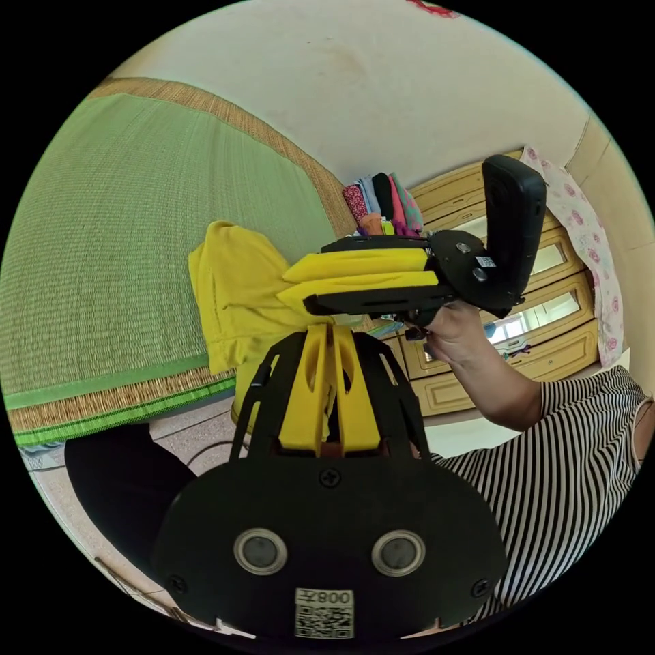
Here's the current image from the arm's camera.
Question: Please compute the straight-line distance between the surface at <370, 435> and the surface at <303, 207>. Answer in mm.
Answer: ~744 millimeters

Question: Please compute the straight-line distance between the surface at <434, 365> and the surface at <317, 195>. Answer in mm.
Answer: ~1484 millimeters

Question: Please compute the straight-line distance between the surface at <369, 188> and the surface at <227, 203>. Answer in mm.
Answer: ~1116 millimeters

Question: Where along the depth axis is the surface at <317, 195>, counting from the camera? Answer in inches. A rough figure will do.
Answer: Depth: 29 inches.

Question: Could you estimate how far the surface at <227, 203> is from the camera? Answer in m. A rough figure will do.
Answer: Depth: 0.33 meters.

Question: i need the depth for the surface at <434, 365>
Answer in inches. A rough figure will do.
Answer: It's about 58 inches away.

